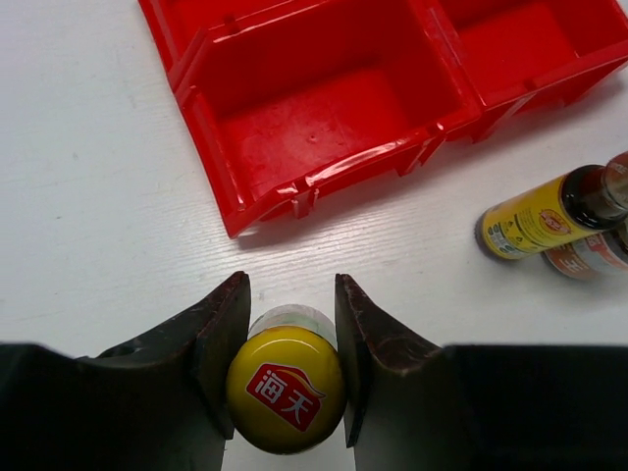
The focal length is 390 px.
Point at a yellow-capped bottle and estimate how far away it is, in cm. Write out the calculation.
Position in the image: (286, 392)
Opposite edges: (227, 392), (341, 369)
Apparent size = sqrt((341 - 227)**2 + (392 - 369)**2) = 116 px
True size ~ 3.1 cm
Distance from the camera = focal length * true size / apparent size = 390 * 3.1 / 116 = 10.4 cm
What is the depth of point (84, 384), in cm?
4.4
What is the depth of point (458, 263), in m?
0.300
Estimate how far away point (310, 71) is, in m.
0.309
